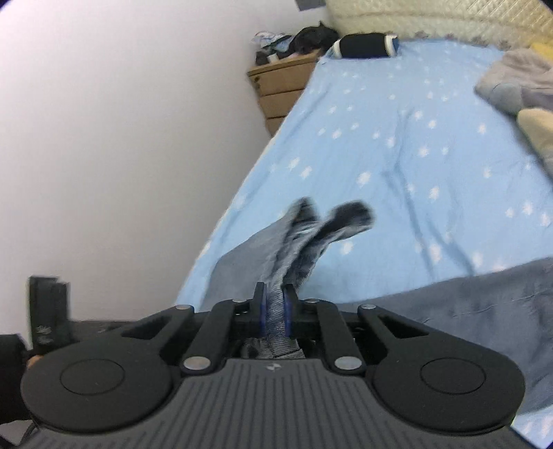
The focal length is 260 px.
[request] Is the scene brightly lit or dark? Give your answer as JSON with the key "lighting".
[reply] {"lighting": "bright"}
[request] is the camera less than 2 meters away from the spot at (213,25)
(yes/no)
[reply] Yes.
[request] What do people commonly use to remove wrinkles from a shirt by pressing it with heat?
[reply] a clothes iron
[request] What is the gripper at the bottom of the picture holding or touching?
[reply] dark grey-blue fabric
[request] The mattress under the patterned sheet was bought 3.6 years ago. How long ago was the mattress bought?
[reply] 3.6 years ago
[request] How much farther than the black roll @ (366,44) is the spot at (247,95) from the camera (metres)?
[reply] 0.36
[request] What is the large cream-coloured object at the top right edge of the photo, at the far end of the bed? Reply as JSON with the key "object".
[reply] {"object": "headboard"}
